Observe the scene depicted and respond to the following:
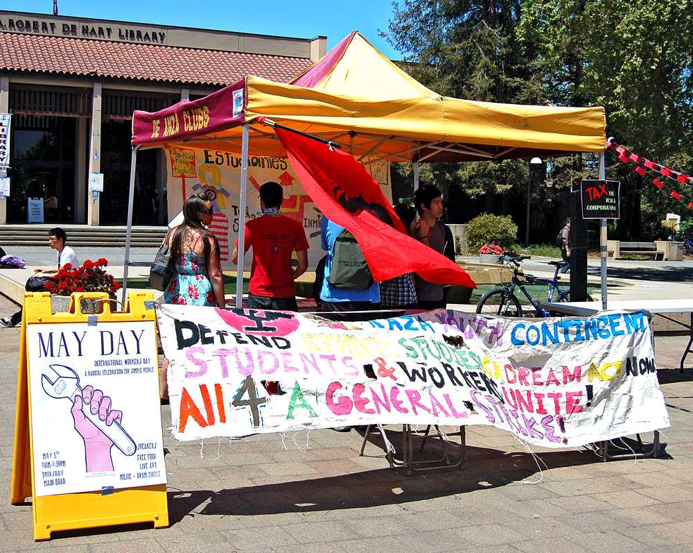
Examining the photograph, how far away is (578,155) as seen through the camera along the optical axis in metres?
34.8

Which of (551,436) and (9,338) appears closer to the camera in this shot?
(551,436)

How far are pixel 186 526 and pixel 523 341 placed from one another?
106 inches

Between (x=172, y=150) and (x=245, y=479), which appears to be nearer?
(x=245, y=479)

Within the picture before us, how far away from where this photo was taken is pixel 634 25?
69.8ft

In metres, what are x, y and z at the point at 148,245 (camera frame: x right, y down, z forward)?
(-7.36, -1.16, 30.06)

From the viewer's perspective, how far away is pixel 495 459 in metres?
5.92

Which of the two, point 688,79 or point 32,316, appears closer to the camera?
point 32,316

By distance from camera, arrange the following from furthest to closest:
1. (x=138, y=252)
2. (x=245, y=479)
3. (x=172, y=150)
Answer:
(x=138, y=252) → (x=172, y=150) → (x=245, y=479)

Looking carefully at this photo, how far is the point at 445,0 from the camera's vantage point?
35.5 m

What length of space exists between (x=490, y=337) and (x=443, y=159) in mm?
4540

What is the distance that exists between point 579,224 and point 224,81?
24.8 metres

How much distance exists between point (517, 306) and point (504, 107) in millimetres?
4696

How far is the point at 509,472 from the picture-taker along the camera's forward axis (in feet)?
18.4

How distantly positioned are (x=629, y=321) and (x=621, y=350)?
9.8 inches

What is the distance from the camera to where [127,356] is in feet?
14.5

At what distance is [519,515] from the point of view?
4738 mm

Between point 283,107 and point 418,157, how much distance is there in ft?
12.8

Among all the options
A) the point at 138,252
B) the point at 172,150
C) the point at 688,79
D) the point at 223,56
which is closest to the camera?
the point at 172,150

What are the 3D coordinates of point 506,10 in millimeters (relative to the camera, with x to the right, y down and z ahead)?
(7236, -11971, 36438)

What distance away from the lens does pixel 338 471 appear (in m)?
5.48

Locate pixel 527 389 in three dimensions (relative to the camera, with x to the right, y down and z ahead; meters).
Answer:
(1.27, 0.79, 5.68)

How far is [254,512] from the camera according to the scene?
465 centimetres
